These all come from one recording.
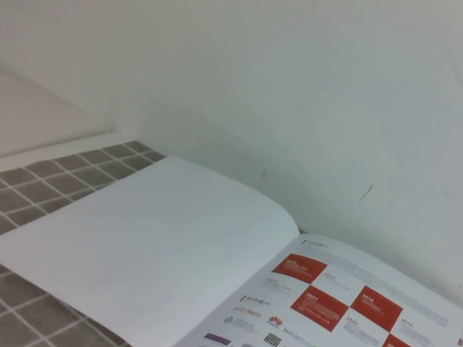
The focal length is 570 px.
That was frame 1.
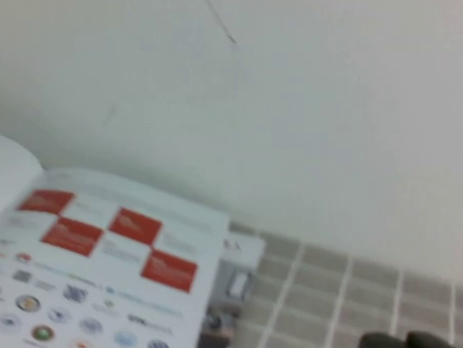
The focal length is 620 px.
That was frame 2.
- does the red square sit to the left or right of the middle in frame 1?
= right
